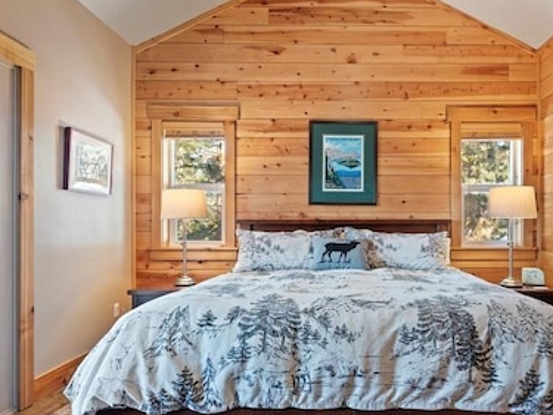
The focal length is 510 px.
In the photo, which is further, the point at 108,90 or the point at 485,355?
the point at 108,90

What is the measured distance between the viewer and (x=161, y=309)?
2098 mm

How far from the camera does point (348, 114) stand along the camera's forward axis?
14.1 ft

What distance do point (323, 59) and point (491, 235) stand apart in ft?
6.85

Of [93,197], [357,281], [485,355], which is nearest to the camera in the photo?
[485,355]

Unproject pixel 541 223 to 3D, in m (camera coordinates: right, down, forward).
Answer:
(2.23, 0.14, 4.05)

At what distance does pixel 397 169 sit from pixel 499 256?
114cm

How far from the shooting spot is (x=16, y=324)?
3.04 metres

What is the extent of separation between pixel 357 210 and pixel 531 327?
2.48 m

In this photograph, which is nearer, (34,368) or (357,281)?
(357,281)

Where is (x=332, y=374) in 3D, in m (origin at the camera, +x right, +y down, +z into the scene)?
(0.21, 0.62, 1.88)

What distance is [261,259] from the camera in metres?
3.64

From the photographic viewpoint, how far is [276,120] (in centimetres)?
439

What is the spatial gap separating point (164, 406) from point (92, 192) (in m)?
2.25

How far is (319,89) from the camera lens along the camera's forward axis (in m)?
4.34

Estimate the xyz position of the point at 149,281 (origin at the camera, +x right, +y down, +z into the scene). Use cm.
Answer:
(-106, 63, 453)

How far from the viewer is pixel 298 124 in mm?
4357

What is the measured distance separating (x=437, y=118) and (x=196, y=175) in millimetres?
2122

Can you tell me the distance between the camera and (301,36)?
438cm

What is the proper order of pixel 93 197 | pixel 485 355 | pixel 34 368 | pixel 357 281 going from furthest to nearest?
pixel 93 197 > pixel 34 368 > pixel 357 281 > pixel 485 355

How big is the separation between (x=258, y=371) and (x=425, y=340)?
631 mm

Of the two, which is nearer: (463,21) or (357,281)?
(357,281)

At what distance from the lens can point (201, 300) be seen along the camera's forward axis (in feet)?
6.99
